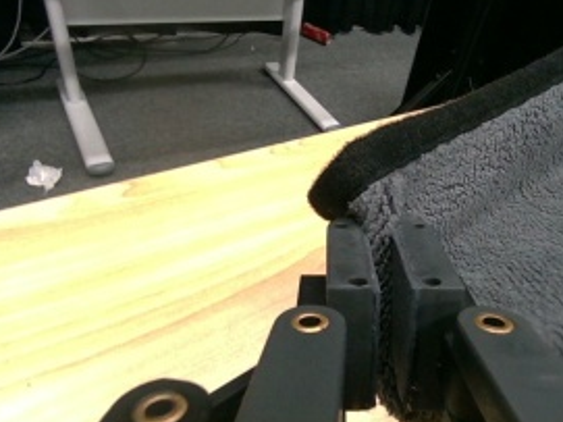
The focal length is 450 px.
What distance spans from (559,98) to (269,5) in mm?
1592

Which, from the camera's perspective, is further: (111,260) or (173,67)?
(173,67)

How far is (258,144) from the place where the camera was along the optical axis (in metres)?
1.47

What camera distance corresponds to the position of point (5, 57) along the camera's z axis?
1565mm

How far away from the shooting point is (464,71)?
1244 millimetres

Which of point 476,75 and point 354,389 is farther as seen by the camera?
point 476,75

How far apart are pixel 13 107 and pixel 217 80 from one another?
0.65 metres

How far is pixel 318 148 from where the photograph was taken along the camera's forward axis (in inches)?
15.50

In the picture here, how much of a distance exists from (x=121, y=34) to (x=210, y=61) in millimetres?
345

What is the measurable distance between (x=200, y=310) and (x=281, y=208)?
0.10m

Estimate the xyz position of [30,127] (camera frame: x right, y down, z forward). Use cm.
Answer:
(-71.4, -23.7, 138.3)

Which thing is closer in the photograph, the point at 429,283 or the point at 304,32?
the point at 429,283

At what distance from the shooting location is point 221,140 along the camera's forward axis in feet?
4.78

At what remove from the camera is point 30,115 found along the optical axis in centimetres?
142.6

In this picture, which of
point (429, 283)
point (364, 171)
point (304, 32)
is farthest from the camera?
point (304, 32)

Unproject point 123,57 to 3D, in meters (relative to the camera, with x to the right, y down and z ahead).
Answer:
(-0.575, -0.566, 1.754)

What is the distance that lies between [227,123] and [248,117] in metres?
0.08

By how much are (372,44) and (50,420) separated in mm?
2285

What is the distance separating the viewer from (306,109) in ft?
5.23

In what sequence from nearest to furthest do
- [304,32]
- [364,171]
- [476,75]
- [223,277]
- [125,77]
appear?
[364,171] → [223,277] → [476,75] → [125,77] → [304,32]

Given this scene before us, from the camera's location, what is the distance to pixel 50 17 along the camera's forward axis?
128.5 centimetres

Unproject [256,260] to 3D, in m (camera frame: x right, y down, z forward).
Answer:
(-0.015, 0.032, 0.294)

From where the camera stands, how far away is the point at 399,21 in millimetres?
2386
